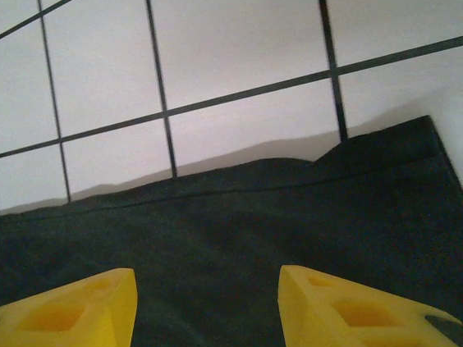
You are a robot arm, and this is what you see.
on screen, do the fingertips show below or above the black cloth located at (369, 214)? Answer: Below
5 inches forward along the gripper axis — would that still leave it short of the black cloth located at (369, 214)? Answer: No
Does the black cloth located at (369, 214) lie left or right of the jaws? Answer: right
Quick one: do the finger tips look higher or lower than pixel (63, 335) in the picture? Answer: Higher
